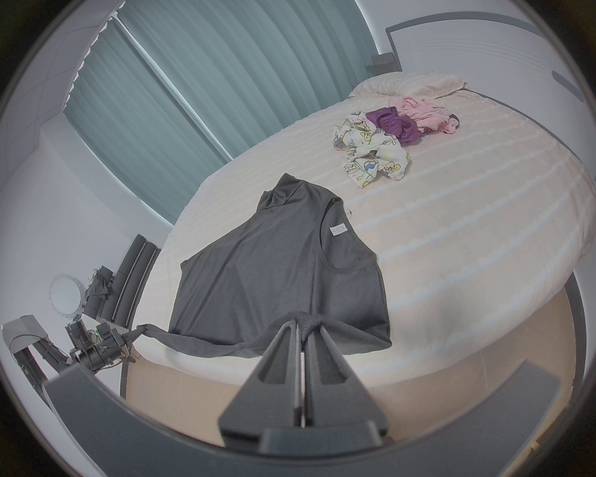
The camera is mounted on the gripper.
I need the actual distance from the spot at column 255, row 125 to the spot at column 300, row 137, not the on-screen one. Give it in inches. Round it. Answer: 35 in
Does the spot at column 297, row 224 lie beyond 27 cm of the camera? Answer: yes
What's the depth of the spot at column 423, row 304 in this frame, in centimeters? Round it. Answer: 18 cm
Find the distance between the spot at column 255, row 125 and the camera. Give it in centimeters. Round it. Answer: 133 cm
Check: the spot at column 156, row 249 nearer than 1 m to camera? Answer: no
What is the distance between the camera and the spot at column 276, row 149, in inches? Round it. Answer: 33 in
